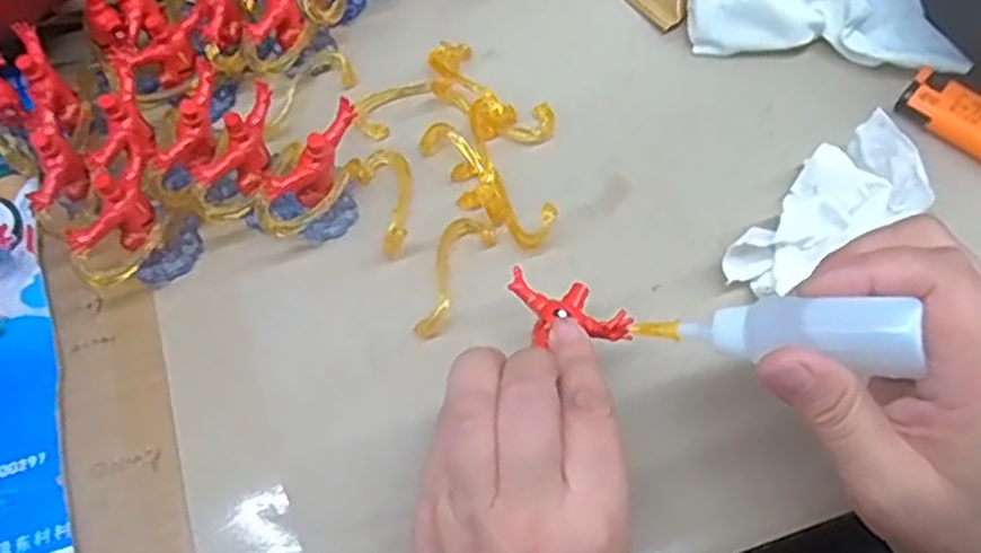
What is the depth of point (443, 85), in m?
0.38
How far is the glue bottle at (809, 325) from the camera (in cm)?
25.2
